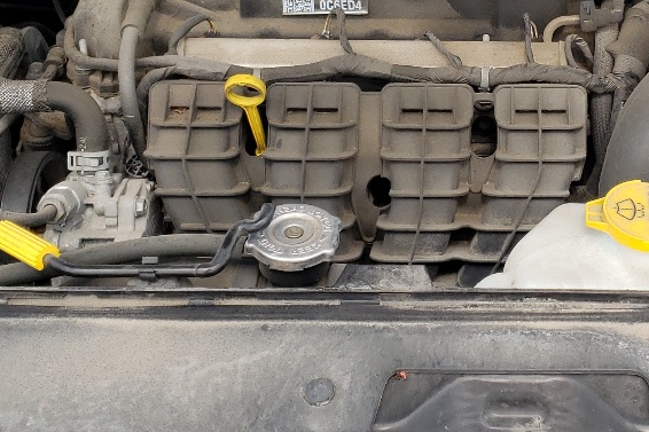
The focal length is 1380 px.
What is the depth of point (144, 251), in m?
0.981
